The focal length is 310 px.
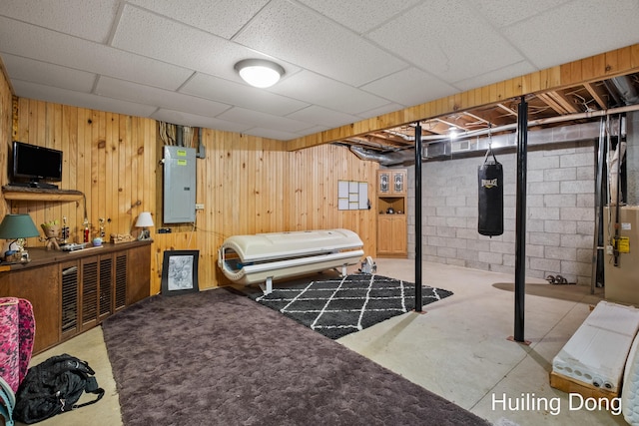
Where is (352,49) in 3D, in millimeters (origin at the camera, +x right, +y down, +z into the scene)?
(247, -1207, 2281)

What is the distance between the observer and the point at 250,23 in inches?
76.7

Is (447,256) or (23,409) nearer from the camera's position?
(23,409)

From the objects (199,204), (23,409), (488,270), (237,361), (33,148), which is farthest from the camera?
(488,270)

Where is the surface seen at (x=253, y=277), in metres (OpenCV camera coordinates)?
(-0.86, 0.84, 4.00)

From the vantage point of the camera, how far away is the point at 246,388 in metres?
2.12

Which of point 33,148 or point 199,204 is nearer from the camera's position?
point 33,148

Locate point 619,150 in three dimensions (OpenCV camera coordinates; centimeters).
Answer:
(407, -85, 420)

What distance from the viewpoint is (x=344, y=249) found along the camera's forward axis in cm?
511

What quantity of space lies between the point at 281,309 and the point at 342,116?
2540 mm

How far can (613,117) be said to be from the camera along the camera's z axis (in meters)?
4.18

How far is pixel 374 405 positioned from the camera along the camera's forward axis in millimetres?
1933

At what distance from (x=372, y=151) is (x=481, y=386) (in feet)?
18.1

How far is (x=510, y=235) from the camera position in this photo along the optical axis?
556 cm

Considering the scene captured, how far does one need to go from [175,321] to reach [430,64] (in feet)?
11.4

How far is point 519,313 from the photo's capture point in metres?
2.80

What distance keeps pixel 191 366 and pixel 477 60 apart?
129 inches

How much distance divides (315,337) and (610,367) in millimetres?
2122

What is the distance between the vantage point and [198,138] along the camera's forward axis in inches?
179

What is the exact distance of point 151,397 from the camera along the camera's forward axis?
2.02 metres

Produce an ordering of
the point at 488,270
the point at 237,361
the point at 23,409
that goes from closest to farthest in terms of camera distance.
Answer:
the point at 23,409 → the point at 237,361 → the point at 488,270

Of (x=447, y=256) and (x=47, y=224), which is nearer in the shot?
(x=47, y=224)

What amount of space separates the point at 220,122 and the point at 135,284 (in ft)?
7.77
